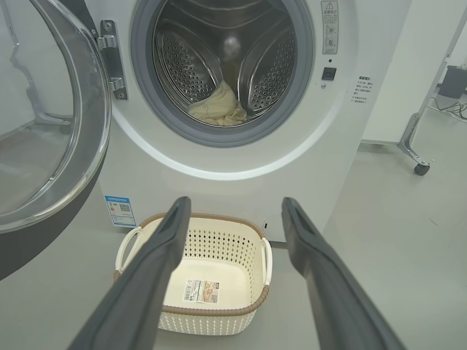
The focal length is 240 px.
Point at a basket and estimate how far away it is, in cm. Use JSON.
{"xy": [227, 253], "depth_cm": 60.8}
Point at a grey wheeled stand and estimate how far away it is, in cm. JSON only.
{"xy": [422, 168], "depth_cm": 105.4}
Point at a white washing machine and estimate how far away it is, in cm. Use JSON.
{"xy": [299, 52], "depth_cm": 40.9}
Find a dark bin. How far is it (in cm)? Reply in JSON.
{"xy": [459, 76], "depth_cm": 247.5}
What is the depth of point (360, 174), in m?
1.04
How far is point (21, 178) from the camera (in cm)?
28.4
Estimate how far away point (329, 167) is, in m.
0.51
